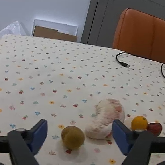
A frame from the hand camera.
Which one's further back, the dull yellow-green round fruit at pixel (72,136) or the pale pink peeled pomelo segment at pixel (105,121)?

the pale pink peeled pomelo segment

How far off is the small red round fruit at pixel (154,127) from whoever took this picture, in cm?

22.2 cm

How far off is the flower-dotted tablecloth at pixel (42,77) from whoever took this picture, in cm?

30.5 cm

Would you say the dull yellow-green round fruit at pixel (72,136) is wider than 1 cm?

yes

